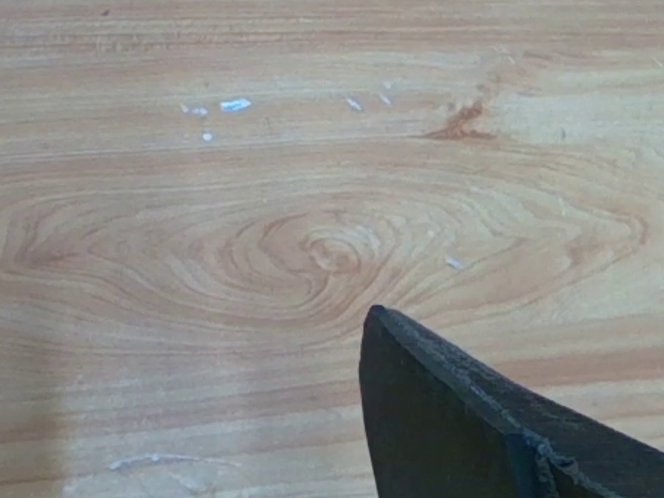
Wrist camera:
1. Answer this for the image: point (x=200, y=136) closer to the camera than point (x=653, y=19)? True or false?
True.
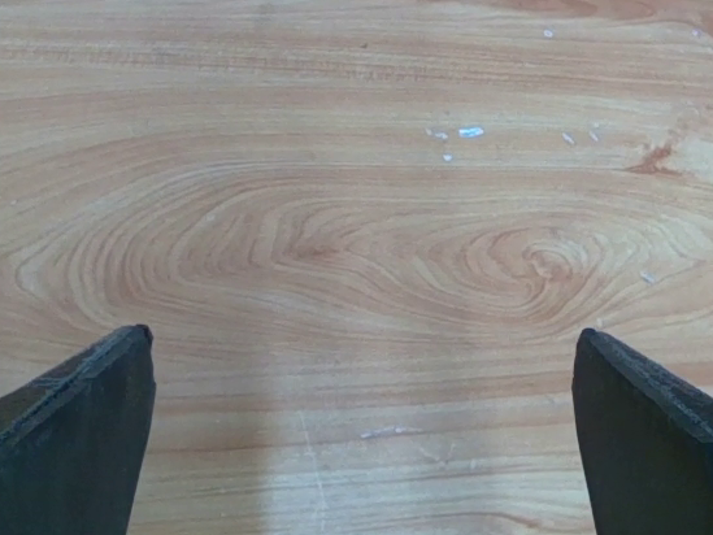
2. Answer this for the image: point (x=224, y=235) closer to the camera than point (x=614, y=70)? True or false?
True.
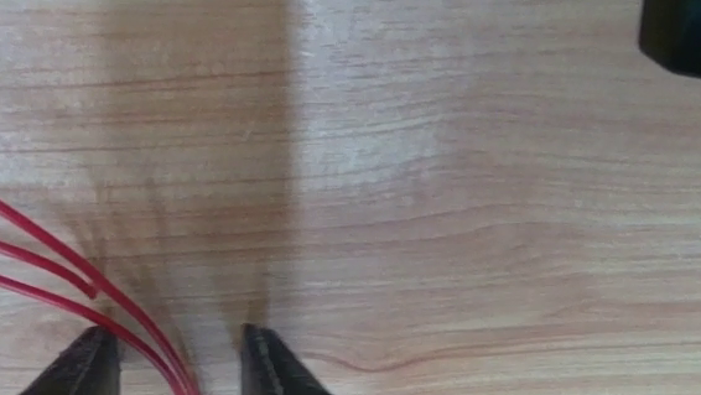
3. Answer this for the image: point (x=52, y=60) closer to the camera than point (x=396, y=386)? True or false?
True.
